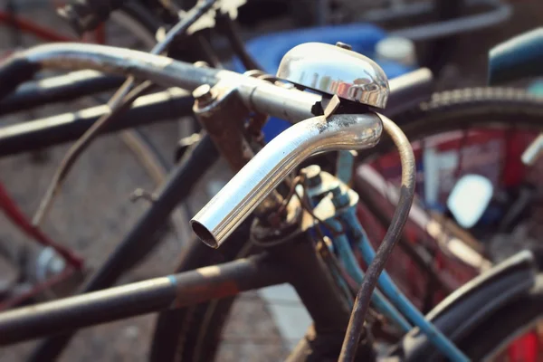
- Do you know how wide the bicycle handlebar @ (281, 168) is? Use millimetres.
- Around 19 millimetres.
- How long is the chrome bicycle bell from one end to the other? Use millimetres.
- Around 60 millimetres.
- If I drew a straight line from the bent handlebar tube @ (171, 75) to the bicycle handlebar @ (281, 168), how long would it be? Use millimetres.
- Around 157 millimetres.
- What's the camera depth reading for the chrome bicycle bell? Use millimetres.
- Around 509 millimetres.
